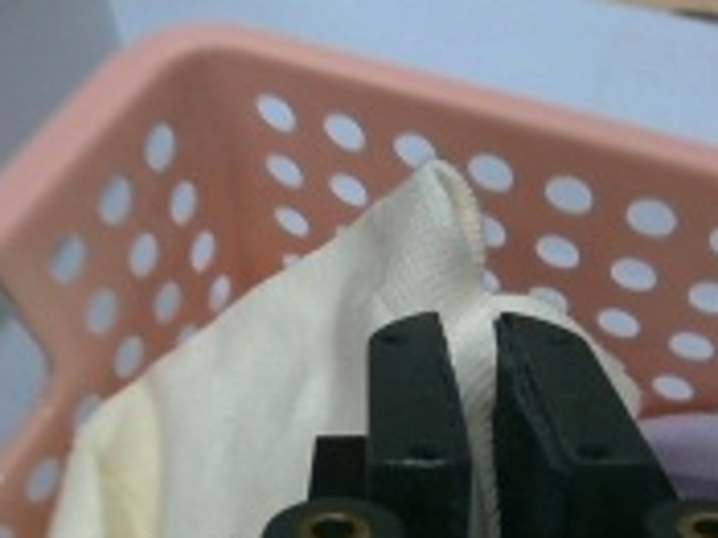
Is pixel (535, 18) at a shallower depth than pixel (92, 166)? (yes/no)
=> No.
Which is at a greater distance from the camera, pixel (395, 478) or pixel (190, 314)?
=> Pixel (190, 314).
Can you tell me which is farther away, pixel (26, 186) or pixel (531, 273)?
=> Pixel (531, 273).
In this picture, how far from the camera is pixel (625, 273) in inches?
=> Approximately 6.6 inches.
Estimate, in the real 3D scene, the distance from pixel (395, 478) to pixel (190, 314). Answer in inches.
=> Approximately 5.1 inches.
